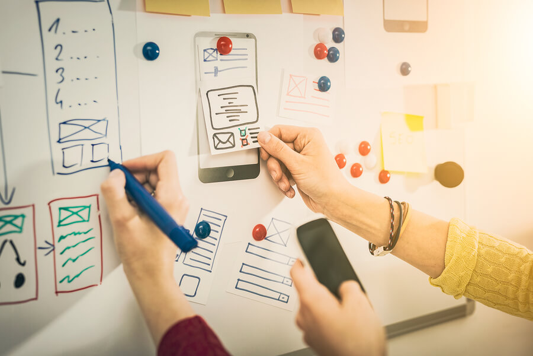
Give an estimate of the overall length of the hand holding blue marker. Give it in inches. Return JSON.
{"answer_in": 4.4}
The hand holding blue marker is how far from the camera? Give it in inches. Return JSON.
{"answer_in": 13.1}
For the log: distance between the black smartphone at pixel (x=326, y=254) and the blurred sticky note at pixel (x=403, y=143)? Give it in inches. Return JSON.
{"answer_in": 7.3}
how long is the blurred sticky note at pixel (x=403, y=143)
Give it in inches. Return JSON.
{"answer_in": 3.2}
